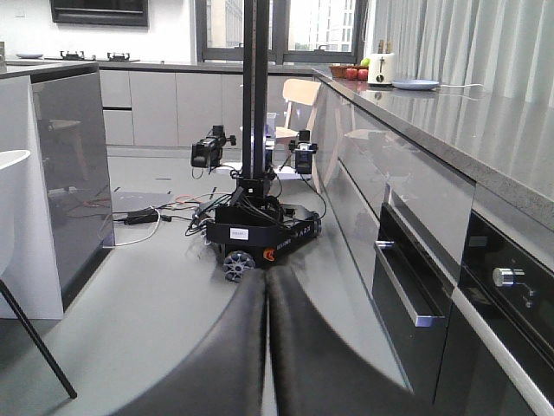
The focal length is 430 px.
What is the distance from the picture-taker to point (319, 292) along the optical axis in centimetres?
187.7

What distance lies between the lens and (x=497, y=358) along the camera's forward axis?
712 mm

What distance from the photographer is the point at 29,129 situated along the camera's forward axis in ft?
4.683

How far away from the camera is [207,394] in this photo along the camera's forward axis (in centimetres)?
6.2

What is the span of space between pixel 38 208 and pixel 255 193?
38.71 inches

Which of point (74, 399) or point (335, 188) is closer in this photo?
point (74, 399)

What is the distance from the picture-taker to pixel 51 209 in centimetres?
156.6

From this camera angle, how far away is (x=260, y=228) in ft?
6.329

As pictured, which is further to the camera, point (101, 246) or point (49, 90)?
point (101, 246)

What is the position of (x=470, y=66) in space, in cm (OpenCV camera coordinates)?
(105.0, -63.7, 222.9)

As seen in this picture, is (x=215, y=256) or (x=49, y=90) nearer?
(x=49, y=90)

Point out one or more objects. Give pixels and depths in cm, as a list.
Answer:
- dark grey glossy panel [68, 173]: 170.5 cm

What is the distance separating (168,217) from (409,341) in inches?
68.88

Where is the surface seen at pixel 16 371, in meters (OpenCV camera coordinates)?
(-0.804, 0.584, 1.385)

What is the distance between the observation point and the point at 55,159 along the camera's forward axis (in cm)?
158.9

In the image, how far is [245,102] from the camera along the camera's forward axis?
2065 millimetres

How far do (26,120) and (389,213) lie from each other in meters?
1.240

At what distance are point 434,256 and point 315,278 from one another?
99.8 cm
